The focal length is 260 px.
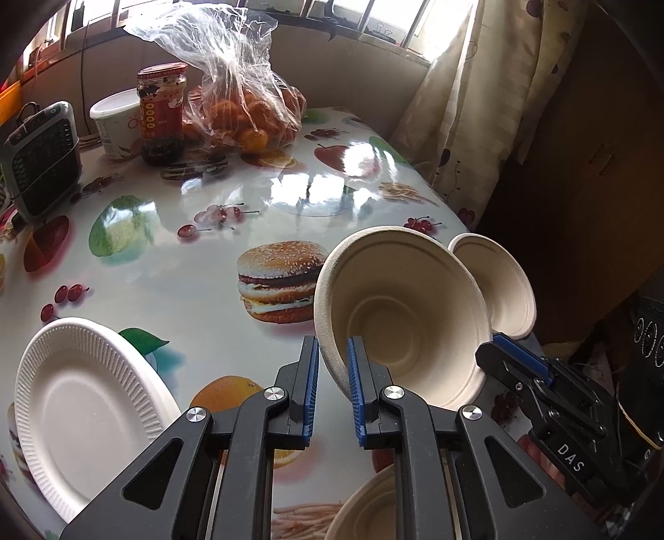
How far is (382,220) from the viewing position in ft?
1.009

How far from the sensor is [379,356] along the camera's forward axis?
17.7 centimetres

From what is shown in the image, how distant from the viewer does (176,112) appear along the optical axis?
22.3 centimetres

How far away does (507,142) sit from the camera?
1.286 feet

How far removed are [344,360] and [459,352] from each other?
8.5 centimetres

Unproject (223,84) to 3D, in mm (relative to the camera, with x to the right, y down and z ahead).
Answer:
(-146, -267, 252)

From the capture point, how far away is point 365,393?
0.080m

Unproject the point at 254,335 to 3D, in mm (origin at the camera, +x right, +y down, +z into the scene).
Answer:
(-58, 43, 185)

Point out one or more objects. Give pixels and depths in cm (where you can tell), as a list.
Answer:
- curtain (456, 124): 41.1 cm
- white plate (83, 394)
- beige paper bowl (398, 307): 19.5 cm

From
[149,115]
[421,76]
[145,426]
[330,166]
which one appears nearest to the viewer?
[145,426]

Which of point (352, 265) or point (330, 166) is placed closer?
point (352, 265)

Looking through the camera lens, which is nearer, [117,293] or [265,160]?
[117,293]

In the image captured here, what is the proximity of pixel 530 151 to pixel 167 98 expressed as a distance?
3.466 feet

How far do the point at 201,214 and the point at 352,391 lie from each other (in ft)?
0.752

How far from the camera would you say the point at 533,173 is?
0.649m

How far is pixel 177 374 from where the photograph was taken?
0.149 meters

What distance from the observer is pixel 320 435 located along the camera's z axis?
0.156 m

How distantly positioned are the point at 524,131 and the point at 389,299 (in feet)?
3.048
